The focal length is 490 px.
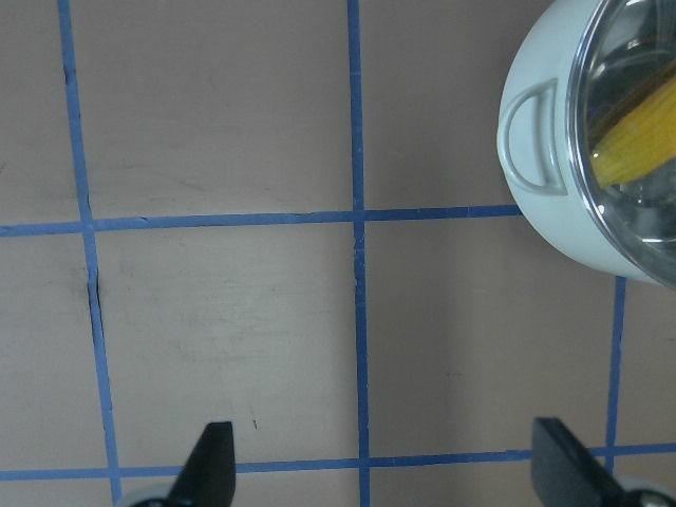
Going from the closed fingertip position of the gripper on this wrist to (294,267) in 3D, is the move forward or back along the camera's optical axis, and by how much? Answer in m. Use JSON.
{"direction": "forward", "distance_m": 0.278}

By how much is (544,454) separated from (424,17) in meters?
0.37

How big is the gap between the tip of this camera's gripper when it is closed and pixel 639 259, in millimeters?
236

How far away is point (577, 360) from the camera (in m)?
0.46

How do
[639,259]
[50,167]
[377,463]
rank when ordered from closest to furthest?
[639,259] < [50,167] < [377,463]

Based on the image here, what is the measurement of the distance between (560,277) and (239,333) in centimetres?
29.7

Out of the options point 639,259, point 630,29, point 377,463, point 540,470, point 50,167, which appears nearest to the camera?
point 540,470

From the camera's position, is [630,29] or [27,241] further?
[27,241]

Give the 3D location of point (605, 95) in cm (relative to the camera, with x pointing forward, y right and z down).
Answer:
(38.3, 20.7, -12.4)

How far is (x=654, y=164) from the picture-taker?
360 mm

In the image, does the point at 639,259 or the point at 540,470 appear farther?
the point at 639,259

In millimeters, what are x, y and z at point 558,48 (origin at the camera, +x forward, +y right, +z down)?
(307, 136, -129)

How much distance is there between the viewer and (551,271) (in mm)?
444

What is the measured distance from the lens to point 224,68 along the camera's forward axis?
41.1 cm

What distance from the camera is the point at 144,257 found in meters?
0.43

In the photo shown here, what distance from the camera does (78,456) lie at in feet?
1.51

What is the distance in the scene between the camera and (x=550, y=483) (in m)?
0.13

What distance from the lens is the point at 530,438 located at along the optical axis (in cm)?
46.9

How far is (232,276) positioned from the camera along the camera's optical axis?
17.26 inches

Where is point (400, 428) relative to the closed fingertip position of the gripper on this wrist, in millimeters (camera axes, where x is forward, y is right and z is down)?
(304, 44, 109)

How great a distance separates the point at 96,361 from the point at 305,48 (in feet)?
1.10

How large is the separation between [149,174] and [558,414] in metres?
0.44

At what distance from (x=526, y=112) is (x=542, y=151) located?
0.03 meters

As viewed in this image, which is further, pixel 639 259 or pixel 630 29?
pixel 630 29

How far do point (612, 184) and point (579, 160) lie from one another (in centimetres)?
9.1

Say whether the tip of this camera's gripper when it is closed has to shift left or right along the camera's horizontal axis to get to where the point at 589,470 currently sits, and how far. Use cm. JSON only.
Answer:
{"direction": "right", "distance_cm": 4.6}

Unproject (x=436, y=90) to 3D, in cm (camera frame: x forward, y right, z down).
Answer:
(41.8, 8.0, -13.9)
